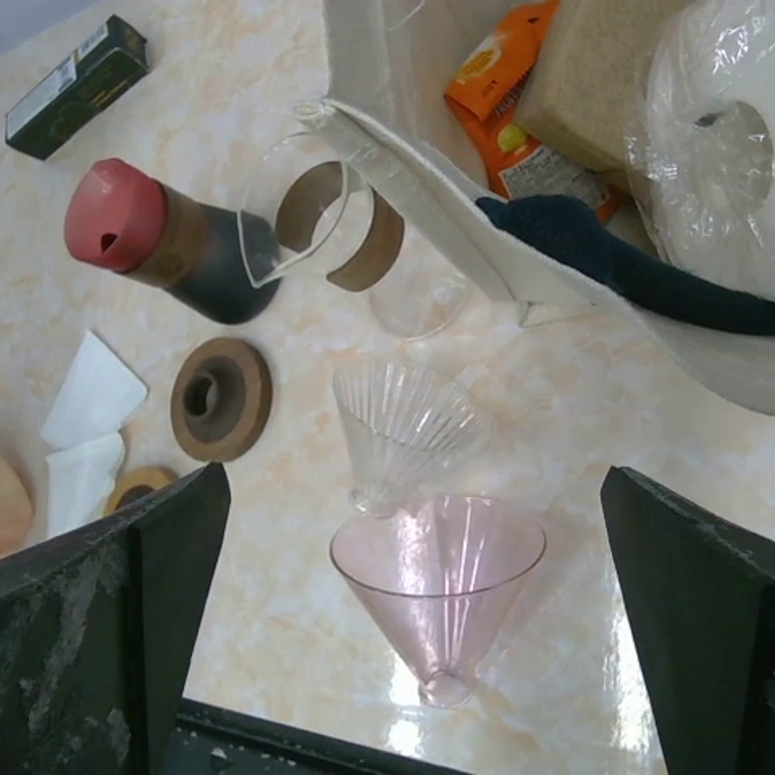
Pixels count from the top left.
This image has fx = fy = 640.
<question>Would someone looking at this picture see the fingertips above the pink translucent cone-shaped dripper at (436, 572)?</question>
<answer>yes</answer>
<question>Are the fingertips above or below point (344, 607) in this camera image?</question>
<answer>above</answer>
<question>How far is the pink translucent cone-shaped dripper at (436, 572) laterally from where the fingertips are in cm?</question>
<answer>0.8 centimeters right</answer>
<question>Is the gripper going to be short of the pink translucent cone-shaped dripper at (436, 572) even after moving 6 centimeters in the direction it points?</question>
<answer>yes</answer>
